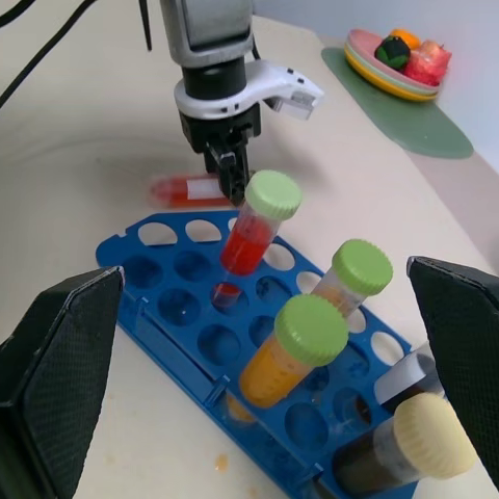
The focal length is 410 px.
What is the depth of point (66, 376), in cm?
6.7
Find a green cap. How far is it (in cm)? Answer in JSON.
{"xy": [311, 327], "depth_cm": 19.4}
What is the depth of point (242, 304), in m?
0.28
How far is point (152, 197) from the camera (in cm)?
37.4
